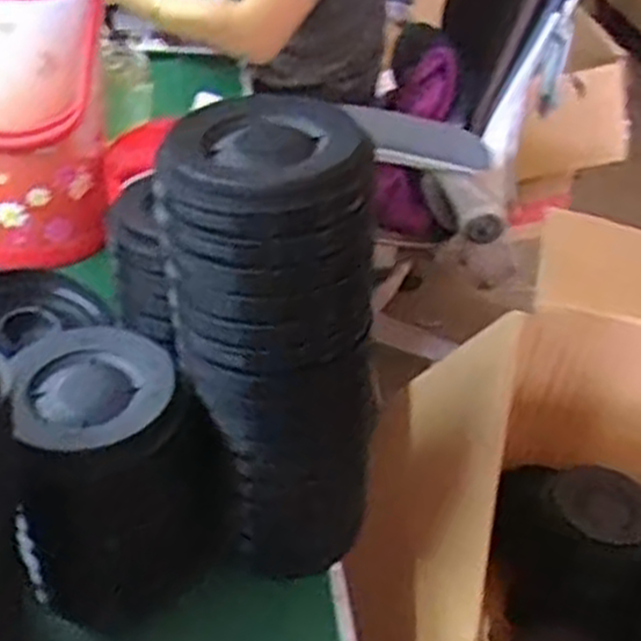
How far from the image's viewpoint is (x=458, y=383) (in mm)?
1065

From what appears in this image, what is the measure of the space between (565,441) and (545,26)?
60.4 cm

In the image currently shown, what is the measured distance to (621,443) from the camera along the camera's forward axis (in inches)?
41.60

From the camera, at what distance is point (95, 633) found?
605 mm

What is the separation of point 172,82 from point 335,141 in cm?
92.1

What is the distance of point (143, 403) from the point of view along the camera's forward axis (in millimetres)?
541

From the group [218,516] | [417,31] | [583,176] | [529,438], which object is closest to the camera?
[218,516]

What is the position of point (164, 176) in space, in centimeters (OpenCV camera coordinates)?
(-8.6, -7.9, 50.0)

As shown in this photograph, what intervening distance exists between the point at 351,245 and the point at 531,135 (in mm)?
1602

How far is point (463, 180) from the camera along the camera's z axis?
4.449 feet

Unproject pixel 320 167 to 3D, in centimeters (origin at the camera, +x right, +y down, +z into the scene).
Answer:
(0.0, -8.2, 49.0)

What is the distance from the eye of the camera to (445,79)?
1553 mm

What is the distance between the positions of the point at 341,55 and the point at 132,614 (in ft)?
3.092

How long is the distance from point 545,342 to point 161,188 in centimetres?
60.8

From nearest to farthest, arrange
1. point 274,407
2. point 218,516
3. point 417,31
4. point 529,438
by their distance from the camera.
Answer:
point 274,407 → point 218,516 → point 529,438 → point 417,31

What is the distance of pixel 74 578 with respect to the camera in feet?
1.994

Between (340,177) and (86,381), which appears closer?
(340,177)

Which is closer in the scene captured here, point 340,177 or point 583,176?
point 340,177

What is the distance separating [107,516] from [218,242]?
8.80 inches

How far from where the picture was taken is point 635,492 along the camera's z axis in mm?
1058

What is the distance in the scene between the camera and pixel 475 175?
4.412 feet

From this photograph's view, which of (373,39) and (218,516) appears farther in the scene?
(373,39)

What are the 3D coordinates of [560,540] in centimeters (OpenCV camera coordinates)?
(24.9, 22.9, 95.9)
